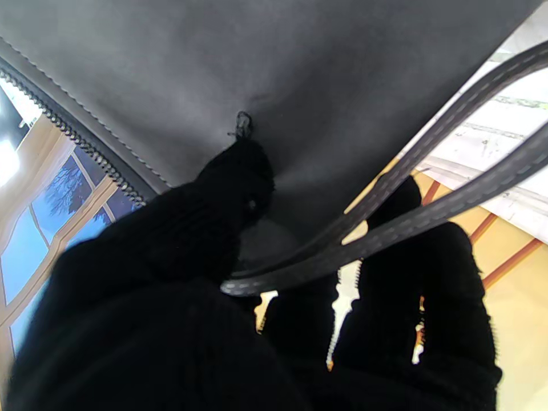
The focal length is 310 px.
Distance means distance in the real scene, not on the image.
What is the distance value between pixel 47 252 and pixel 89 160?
26.7 cm

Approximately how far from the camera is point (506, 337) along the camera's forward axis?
15.31 inches

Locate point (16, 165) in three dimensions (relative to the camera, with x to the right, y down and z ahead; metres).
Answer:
(-0.858, -0.134, 1.033)

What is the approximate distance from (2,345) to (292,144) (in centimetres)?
101.3

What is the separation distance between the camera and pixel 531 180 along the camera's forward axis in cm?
30.6

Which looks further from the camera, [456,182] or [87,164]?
[87,164]

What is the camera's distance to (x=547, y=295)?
0.392 m

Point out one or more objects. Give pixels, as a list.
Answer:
- zipper (56,121)
- dark stitched strap (483,171)

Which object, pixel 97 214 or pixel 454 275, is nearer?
pixel 454 275

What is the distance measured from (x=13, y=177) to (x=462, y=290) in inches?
51.42

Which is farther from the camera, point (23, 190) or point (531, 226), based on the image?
point (23, 190)

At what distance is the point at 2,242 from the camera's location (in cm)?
92.9

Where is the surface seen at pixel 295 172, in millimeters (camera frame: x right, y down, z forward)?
(9, -13, 124)

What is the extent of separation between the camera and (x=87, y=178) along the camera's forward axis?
833 millimetres

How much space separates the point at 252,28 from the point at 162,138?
0.060 m

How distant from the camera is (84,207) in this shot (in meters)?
0.798

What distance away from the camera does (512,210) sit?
1.300 ft

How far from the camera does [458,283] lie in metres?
0.106
